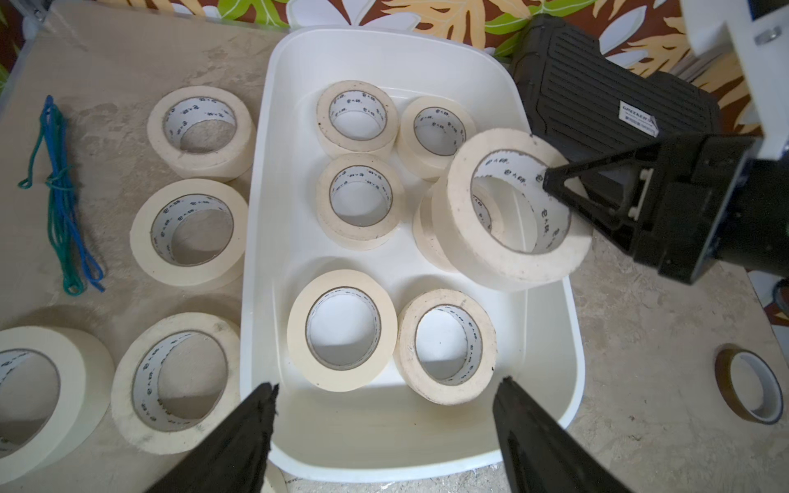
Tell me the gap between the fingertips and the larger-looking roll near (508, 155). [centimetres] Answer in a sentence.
The separation between the fingertips and the larger-looking roll near (508, 155) measures 19.1 centimetres.
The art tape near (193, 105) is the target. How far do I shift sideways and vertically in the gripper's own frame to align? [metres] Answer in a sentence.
In gripper coordinates, pointing the fingers straight at the art tape near (193, 105) calls for a shift of 0.254 metres left and 0.075 metres up.
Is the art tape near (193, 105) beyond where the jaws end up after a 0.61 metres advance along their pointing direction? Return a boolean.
false
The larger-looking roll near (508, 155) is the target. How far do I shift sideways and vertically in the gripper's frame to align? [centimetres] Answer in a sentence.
The sideways and vertical offset from the gripper's axis to the larger-looking roll near (508, 155) is 9.2 centimetres right and 4.7 centimetres up.
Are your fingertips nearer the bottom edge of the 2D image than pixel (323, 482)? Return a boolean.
False.
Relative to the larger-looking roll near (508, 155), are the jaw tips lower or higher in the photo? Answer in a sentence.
The jaw tips are lower in the photo.
